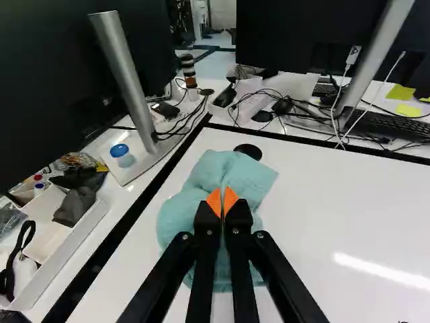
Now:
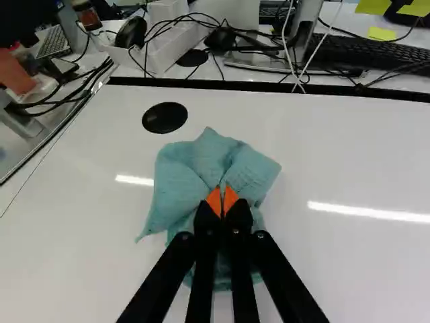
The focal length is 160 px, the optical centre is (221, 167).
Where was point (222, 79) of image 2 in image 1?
[284, 133]
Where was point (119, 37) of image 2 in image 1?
[218, 99]
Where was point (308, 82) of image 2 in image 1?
[348, 143]
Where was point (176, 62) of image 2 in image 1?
[251, 118]
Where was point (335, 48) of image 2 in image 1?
[369, 122]
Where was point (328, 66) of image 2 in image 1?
[364, 134]
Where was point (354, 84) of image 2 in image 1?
[383, 148]
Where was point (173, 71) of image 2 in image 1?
[251, 124]
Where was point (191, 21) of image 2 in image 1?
[264, 94]
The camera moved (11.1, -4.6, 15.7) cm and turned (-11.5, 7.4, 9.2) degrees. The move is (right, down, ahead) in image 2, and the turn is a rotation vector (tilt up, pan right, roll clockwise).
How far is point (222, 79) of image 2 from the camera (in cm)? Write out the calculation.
Same point in image 1: (284, 133)
Lens distortion: small
With the camera's turn undone = (284, 133) rotated by (11.5, -7.4, -9.2) degrees = (256, 91)
Shift in x = 256 − 222 = 34 px
Pixels from centre = 256 − 221 = 35 px
Depth = (focal length × move right − pixels from centre × move ahead) ÷ shift = (160 × 11.1 − 35 × 15.7) ÷ 34 = (1776 − 549.5) ÷ 34 = 1226.5 ÷ 34 = 36.1 cm
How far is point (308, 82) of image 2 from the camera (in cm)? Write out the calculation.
Same point in image 1: (348, 143)
Lens distortion: small
With the camera's turn undone = (348, 143) rotated by (11.5, -7.4, -9.2) degrees = (316, 94)
Shift in y = 94 − 82 = 12 px
Pixels from centre = 94 − 167 = -73 px
Depth = (focal length × move down − pixels from centre × move ahead) ÷ shift = (160 × (-4.6) − (-73) × 15.7) ÷ 12 = (-736 − (-1146.1)) ÷ 12 = 410.1 ÷ 12 = 34.2 cm
